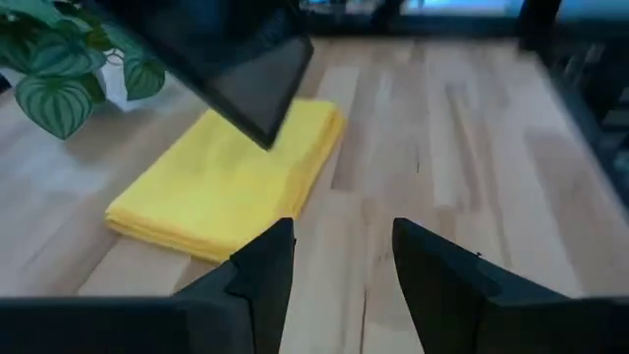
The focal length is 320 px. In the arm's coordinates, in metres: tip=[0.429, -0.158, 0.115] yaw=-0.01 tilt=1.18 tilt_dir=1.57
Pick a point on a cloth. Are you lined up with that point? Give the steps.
Cloth: pixel (226, 187)
Where the gripper would land if lowered straight down: below the image
Error right in the image ≈ -0.090 m
Error up in the image ≈ 0.128 m
Image right, in the arm's axes = (cos(yaw), sin(yaw)) = (cos(-0.01), sin(-0.01)) = (1.000, -0.010)
Image up, in the arm's axes = (-sin(yaw), cos(yaw)) = (0.010, 1.000)
Move = error right × image right + error up × image up = -0.090 × (1.000, -0.010) + 0.128 × (0.010, 1.000) = (-0.089, 0.129) m
Goal = tip + move = (0.429, -0.158) + (-0.089, 0.129) = (0.340, -0.029) m
Length of the move = √((-0.089)² + 0.129²) = 0.157 m
Lined up (within 0.02 m)? 0.157 ≥ 0.02, so no
